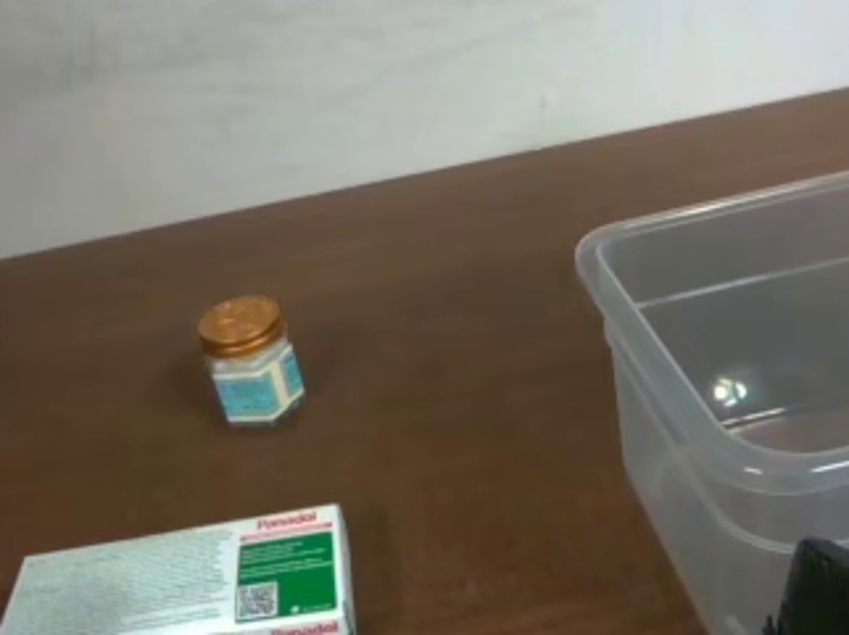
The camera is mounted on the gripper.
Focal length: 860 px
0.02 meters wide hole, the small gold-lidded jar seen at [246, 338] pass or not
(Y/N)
N

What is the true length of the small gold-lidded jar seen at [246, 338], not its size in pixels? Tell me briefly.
The estimate for the length of the small gold-lidded jar seen at [246, 338] is 0.061 meters.

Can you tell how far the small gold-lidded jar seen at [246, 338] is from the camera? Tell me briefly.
Looking through the camera, the small gold-lidded jar seen at [246, 338] is about 0.387 meters away.

